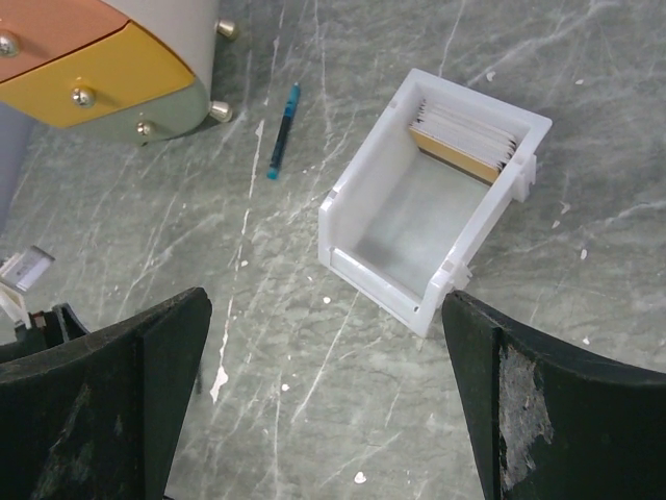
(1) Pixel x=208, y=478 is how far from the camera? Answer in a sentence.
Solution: As far as I can tell, pixel x=208, y=478 is 41.4 centimeters from the camera.
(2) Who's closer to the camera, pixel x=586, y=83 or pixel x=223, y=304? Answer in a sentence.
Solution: Between pixel x=586, y=83 and pixel x=223, y=304, the one that comes first in depth is pixel x=586, y=83.
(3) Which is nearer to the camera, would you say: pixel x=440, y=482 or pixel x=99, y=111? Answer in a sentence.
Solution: Looking at pixel x=440, y=482 and pixel x=99, y=111, what sits nearer the lens is pixel x=440, y=482.
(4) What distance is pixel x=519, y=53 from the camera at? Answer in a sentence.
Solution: In this image, the depth of pixel x=519, y=53 is roughly 38.2 centimeters.
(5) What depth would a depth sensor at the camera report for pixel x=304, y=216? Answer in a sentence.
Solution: In camera coordinates, pixel x=304, y=216 has a depth of 43.8 centimeters.
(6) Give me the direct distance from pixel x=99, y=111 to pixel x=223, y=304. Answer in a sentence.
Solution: From pixel x=99, y=111 to pixel x=223, y=304 it is 25.9 centimeters.
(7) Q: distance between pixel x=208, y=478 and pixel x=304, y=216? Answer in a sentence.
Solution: The distance from pixel x=208, y=478 to pixel x=304, y=216 is 28.7 centimeters.
